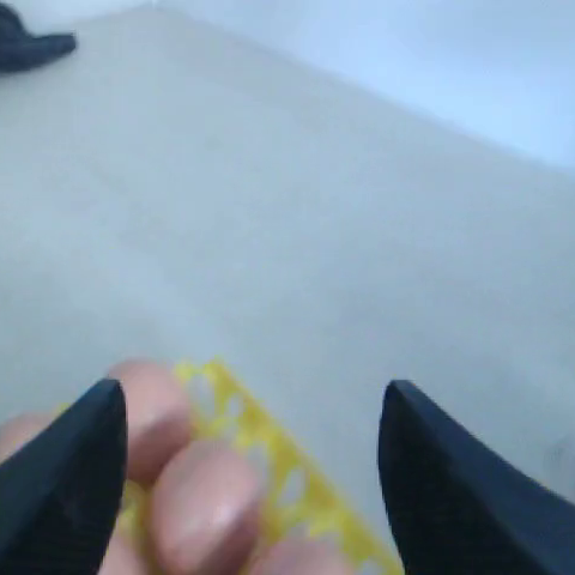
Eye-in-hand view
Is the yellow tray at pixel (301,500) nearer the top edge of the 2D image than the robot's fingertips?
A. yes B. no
B.
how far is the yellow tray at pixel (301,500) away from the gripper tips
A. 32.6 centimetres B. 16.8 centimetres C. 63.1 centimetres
B.
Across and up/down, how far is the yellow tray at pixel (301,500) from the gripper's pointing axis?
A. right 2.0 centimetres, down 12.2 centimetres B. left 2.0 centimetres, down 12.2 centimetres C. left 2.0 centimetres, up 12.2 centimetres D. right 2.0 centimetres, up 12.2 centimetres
A.
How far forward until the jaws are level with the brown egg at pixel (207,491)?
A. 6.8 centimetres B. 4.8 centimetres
A.
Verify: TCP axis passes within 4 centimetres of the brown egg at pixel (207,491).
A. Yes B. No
B.
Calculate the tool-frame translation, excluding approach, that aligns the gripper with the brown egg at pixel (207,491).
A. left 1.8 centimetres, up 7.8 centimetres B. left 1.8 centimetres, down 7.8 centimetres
B.
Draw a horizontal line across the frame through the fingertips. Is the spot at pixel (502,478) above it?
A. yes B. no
B.
